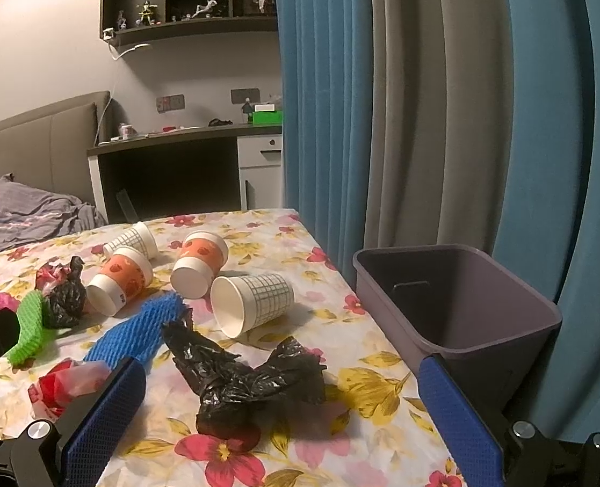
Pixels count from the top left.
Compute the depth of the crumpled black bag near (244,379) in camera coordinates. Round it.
Close to 9 inches.

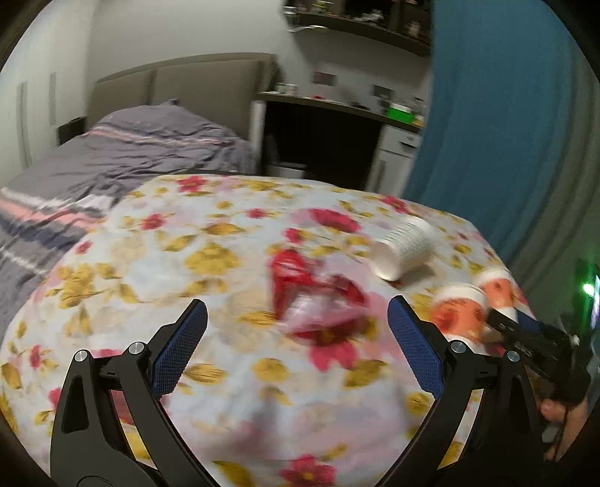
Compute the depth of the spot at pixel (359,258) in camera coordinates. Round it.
Close to 12 inches.

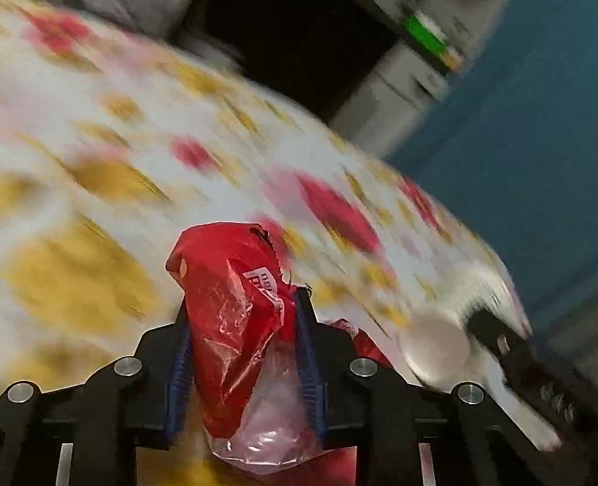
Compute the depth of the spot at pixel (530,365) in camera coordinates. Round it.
Close to 5 inches.

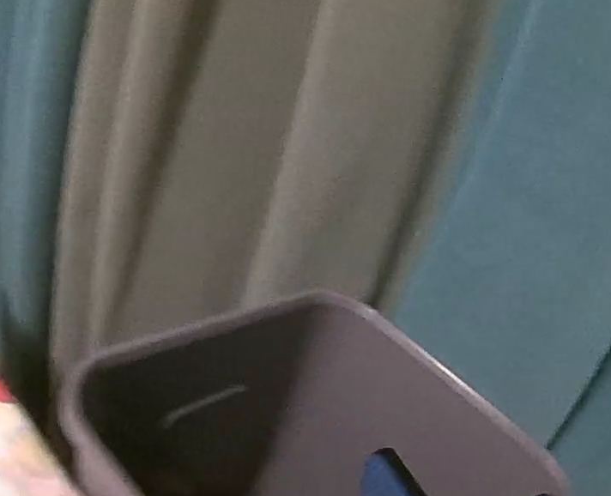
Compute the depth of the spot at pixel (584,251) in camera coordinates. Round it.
Close to 11 inches.

